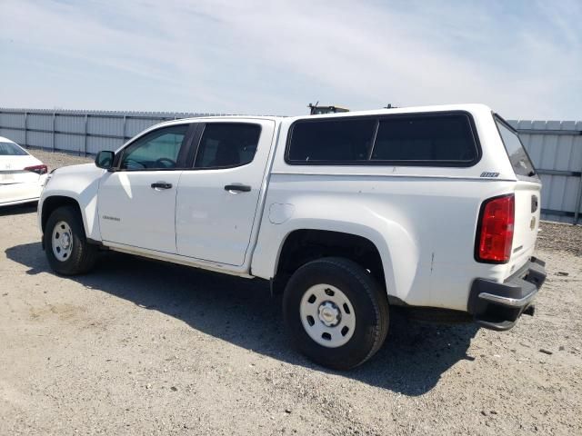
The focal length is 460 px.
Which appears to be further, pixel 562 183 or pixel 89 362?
pixel 562 183

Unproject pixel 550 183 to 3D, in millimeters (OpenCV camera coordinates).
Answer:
(6372, -837, 11266)

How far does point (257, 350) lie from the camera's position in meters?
3.77

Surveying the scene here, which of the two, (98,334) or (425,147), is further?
(98,334)

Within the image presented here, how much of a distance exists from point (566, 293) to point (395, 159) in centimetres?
366

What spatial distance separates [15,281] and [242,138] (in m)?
3.16

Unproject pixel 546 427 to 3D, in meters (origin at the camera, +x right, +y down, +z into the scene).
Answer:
(1.58, 1.30, 2.84)

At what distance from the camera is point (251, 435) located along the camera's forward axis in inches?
105

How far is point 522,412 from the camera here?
9.80ft

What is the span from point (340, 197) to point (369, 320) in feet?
3.00

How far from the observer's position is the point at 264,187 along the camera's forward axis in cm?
383

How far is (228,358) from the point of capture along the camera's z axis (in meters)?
3.59

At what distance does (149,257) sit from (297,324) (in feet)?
6.44

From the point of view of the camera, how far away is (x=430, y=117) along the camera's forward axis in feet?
10.6

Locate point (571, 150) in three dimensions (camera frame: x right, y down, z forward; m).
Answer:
(6.71, -1.62, 10.98)

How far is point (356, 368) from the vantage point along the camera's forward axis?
3.51 metres

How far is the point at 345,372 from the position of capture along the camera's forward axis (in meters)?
3.44

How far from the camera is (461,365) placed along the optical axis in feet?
11.9

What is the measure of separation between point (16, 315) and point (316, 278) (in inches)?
111

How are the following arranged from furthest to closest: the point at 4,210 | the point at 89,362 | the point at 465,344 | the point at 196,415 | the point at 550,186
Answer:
the point at 550,186 > the point at 4,210 > the point at 465,344 > the point at 89,362 > the point at 196,415

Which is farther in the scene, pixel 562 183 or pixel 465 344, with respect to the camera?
pixel 562 183

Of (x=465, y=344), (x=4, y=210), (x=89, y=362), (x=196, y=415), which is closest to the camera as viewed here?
(x=196, y=415)

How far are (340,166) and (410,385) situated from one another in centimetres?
168
